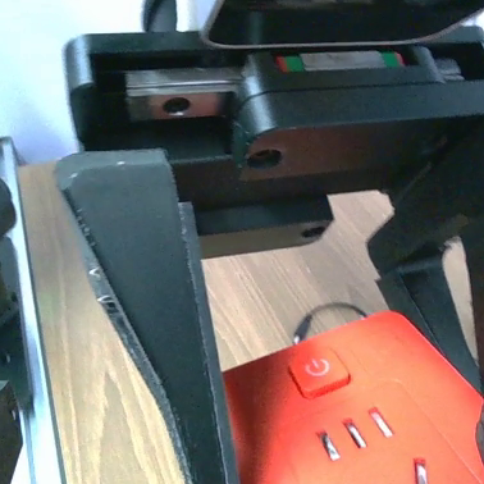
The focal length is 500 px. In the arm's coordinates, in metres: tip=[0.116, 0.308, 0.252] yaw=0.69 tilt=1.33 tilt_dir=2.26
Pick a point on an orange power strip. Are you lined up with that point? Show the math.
Orange power strip: at (355, 420)
Spot straight below the gripper: (249, 452)
Offset right in the picture ≈ 0.023 m
Offset up in the picture ≈ 0.006 m
Picture right, in the arm's axes = (cos(yaw), sin(yaw)) = (cos(0.69), sin(0.69)) = (0.771, 0.637)
Picture up, in the arm's axes = (-sin(yaw), cos(yaw)) = (-0.637, 0.771)
Move = offset right · picture right + offset up · picture up = 0.023 · (0.771, 0.637) + 0.006 · (-0.637, 0.771) = (0.014, 0.019) m
Goal = tip + move = (0.116, 0.308) + (0.014, 0.019) = (0.130, 0.327) m
Length of the move = √(0.014² + 0.019²) = 0.024 m
Lined up (within 0.02 m)? 0.024 ≥ 0.02, so no
